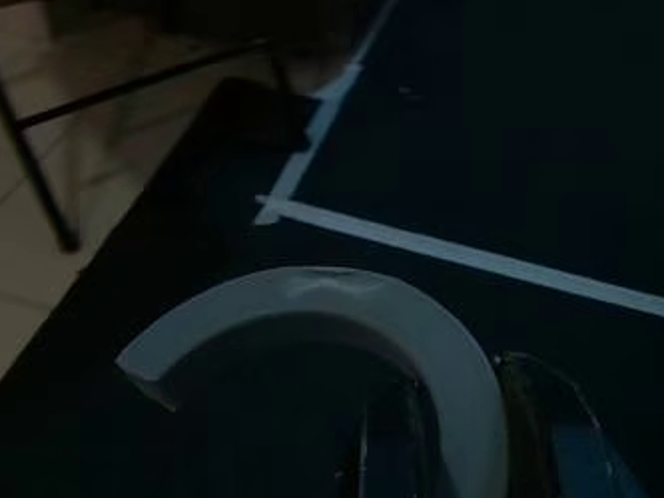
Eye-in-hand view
farther of point <32, 261> and point <337, 102> = point <337, 102>
shallower of point <497, 271> and point <401, 341> = point <401, 341>
camera-to-point <429, 453> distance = 9 centimeters
point <547, 267> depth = 115 centimeters
